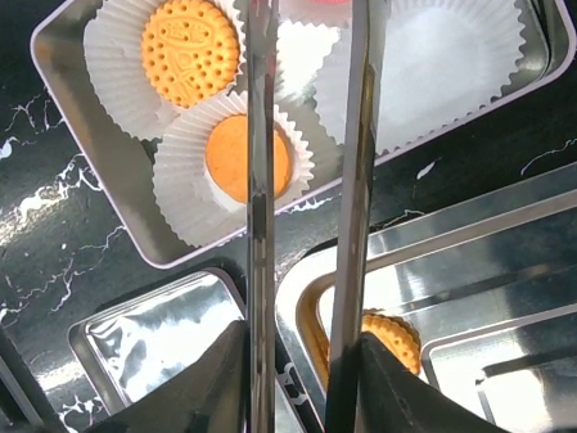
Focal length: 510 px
1. Would you say the scalloped orange cookie at x=190, y=49 is left or right of the gripper?
Left
2. how far left-right is the round orange cookie at x=226, y=147 relative to the hand
Roughly is fine.
Left: 38 millimetres
